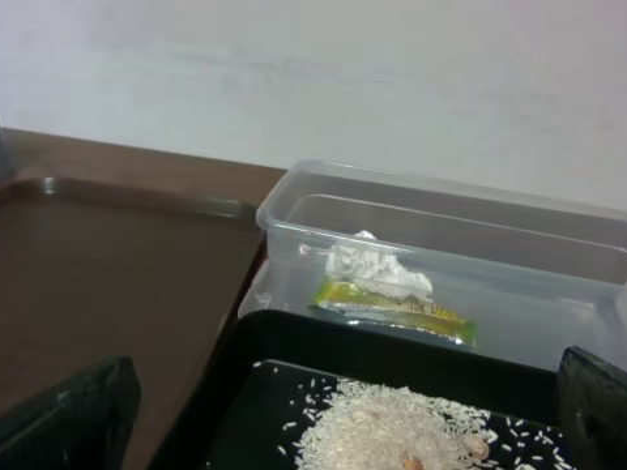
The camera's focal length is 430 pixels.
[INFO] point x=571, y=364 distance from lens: 3.3 inches
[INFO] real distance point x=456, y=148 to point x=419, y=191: 9.0 inches
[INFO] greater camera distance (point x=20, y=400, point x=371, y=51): Point x=371, y=51
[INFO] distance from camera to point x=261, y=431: 10.5 inches
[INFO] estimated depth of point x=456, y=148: 22.0 inches
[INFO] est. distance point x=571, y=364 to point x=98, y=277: 15.2 inches
